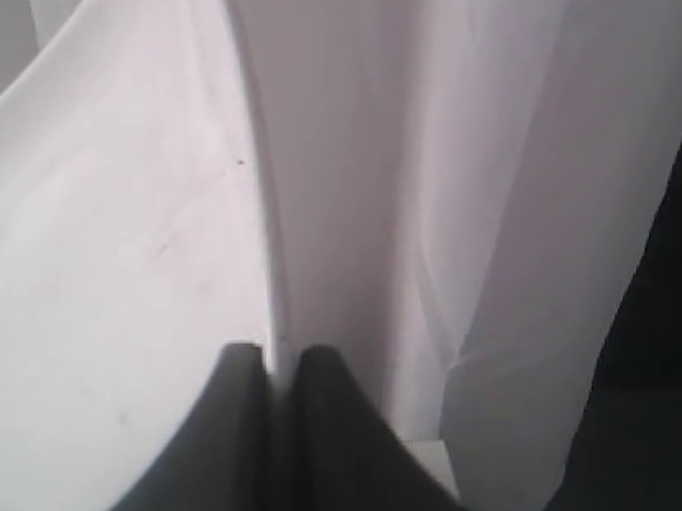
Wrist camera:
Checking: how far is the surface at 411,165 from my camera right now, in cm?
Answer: 54.6
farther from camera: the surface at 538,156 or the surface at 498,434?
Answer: surface at 498,434
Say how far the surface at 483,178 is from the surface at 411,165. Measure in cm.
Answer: 4.8
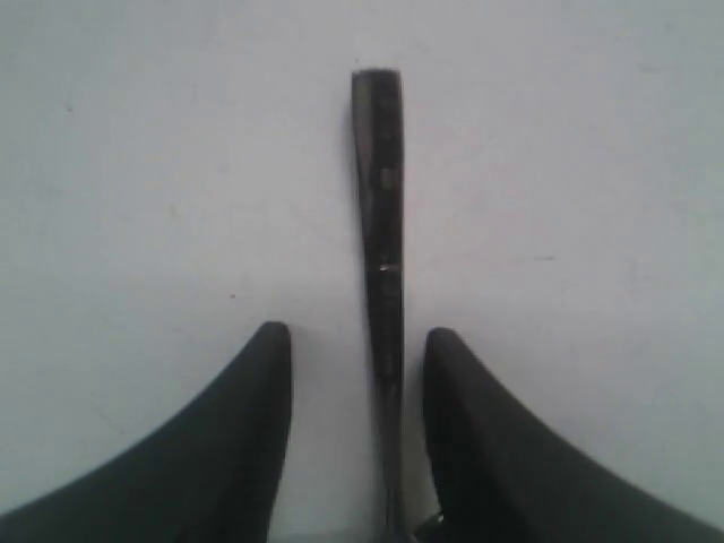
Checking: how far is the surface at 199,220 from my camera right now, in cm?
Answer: 12.0
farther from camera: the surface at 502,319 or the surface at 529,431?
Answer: surface at 502,319
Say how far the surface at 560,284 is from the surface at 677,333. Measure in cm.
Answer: 3.0
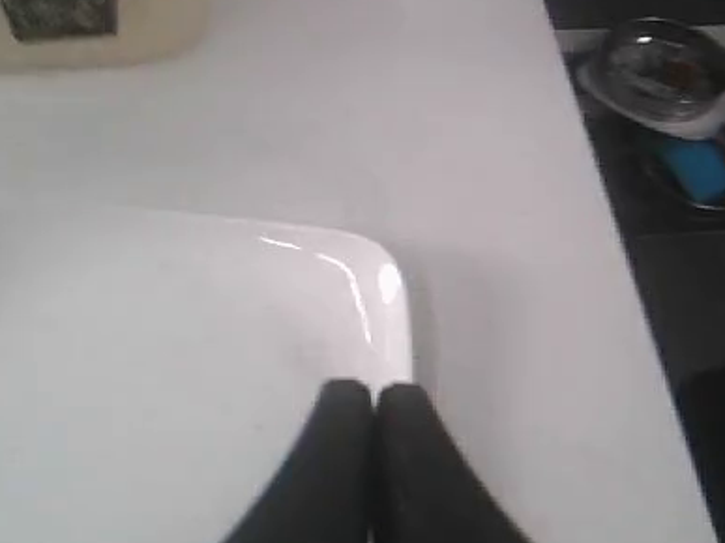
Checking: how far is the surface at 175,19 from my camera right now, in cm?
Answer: 48.1
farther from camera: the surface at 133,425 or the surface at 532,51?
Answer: surface at 532,51
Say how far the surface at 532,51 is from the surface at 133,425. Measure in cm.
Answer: 33.6
